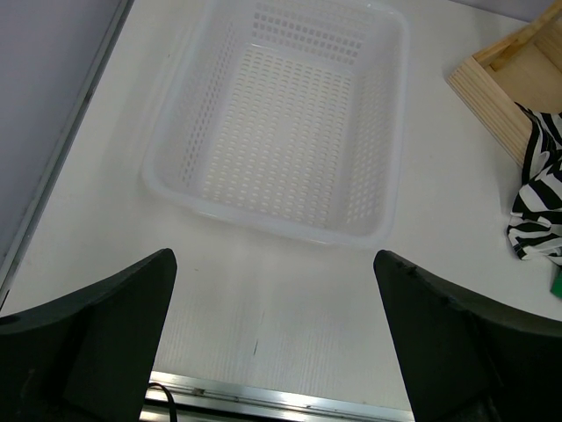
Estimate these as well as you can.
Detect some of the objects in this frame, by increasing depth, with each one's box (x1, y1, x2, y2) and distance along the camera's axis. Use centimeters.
1. black and white striped cloth: [508, 107, 562, 266]; 48.3 cm
2. white plastic basket: [143, 0, 408, 248]; 49.7 cm
3. wooden box: [448, 0, 562, 166]; 61.0 cm

